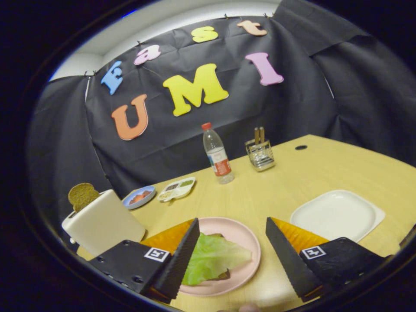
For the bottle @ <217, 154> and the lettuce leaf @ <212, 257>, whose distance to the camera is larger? the bottle
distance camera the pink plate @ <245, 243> about 167 millimetres
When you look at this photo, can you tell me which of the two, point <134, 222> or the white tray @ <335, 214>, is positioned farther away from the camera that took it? point <134, 222>
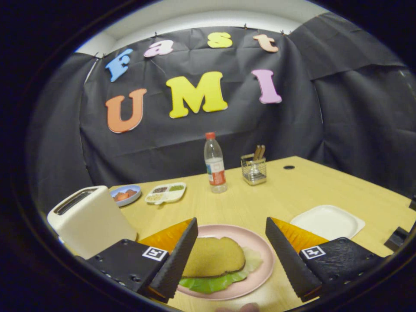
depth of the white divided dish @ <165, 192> about 523 millimetres
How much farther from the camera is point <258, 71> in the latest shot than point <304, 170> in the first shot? 424 millimetres
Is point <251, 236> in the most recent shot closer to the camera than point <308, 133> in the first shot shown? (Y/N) Y
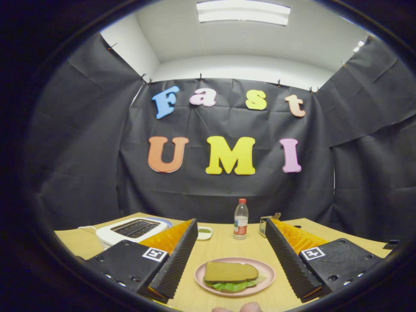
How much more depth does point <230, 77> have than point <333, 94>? about 504 millimetres
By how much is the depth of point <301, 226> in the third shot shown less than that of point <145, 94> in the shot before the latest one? 228 millimetres
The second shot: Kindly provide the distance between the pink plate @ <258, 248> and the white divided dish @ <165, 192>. about 430 millimetres
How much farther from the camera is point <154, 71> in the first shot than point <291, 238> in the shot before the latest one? 679 millimetres
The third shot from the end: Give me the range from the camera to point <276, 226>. about 104 millimetres
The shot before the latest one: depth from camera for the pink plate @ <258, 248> about 173 millimetres
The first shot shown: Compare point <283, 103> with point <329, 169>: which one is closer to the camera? point <329, 169>
